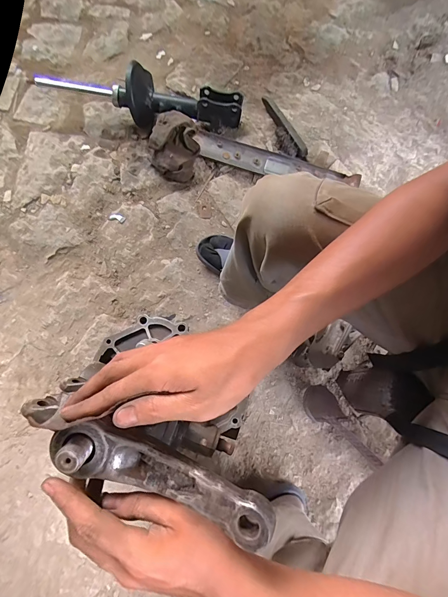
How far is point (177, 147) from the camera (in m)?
0.810
